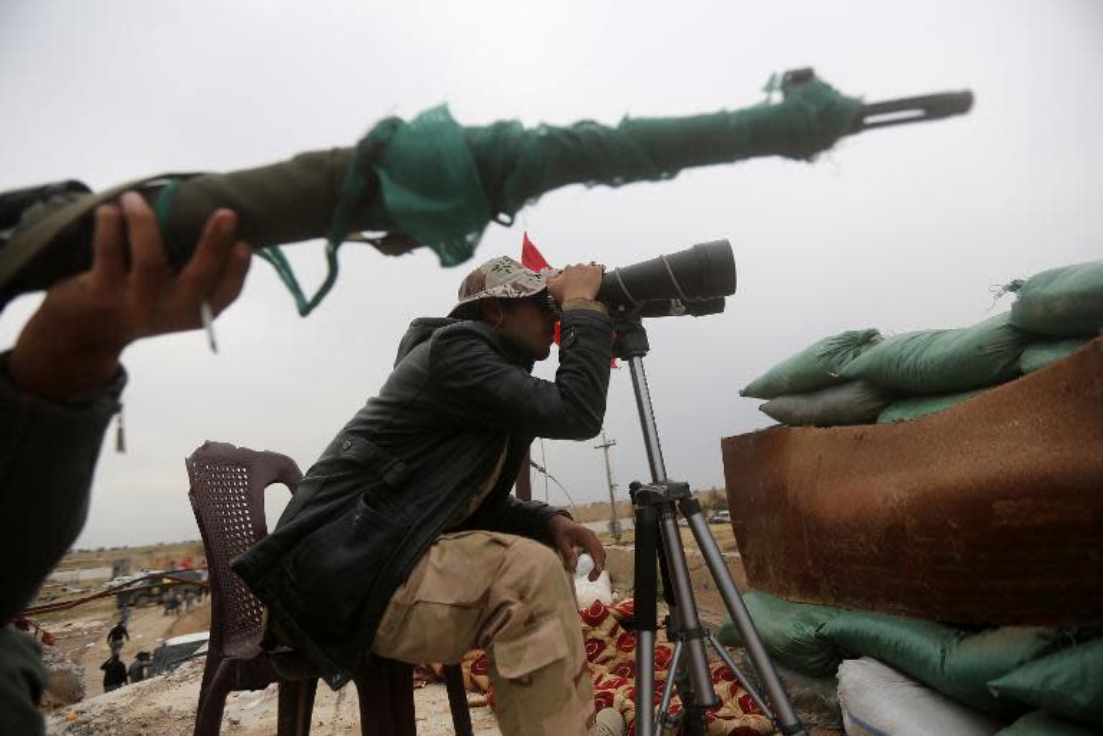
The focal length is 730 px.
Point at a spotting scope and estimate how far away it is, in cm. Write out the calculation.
Location: (674, 283)
Endpoints: (598, 298), (734, 270)
Size in the image = sqrt((734 - 598)^2 + (298 - 270)^2) = 139 px
Actual size: about 28.7 cm
Depth = focal length * actual size / size in the image = 730 * 28.7 / 139 = 150.7 cm
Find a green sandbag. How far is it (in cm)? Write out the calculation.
Location: (942, 654)
Endpoints: (822, 631), (1049, 651)
Size in the image = sqrt((1049 - 822)^2 + (651 - 631)^2) = 228 px
Actual size: about 48.5 cm
Depth = focal length * actual size / size in the image = 730 * 48.5 / 228 = 155.3 cm
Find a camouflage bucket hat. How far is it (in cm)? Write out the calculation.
Location: (497, 285)
Endpoints: (448, 312), (542, 273)
Size in the image = sqrt((542 - 448)^2 + (312 - 273)^2) = 102 px
Actual size: about 22.7 cm
Depth = focal length * actual size / size in the image = 730 * 22.7 / 102 = 162.5 cm
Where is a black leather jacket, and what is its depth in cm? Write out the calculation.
Location: (420, 475)
Endpoints: (276, 618), (589, 311)
Size in the image = sqrt((589 - 276)^2 + (618 - 311)^2) = 438 px
Actual size: about 84.0 cm
Depth = focal length * actual size / size in the image = 730 * 84.0 / 438 = 140.0 cm
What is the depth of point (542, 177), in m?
0.805
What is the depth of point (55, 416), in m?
0.750
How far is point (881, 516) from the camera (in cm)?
177.0
